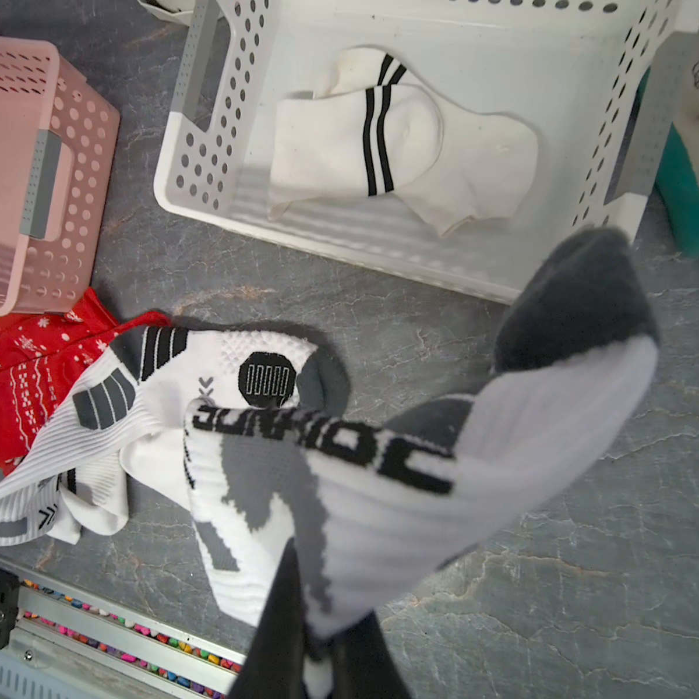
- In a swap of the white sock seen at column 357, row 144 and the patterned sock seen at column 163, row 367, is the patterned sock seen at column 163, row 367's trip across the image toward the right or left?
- right
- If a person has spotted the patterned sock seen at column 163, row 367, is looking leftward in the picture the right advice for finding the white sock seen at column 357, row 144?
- no
